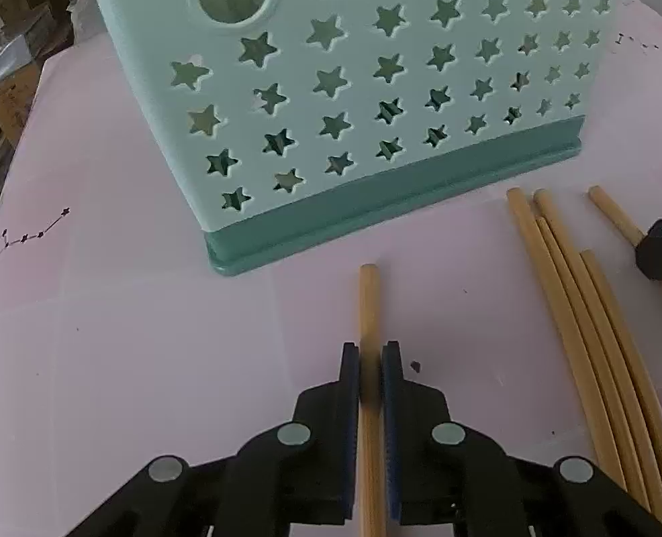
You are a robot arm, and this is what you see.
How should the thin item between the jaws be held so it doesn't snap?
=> Gently, without bending it
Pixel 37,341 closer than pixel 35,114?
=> yep
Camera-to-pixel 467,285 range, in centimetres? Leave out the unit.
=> 14.2
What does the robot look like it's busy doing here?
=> Picking up a wooden stick
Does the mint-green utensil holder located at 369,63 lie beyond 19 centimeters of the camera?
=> nope
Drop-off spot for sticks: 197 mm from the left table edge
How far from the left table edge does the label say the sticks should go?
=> The label says 197 mm from the left table edge.
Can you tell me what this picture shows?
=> A black two-fingered gripper holds a wooden stick over a pale pinkish surface, with more sticks to the right and a green container with star-shaped holes behind.
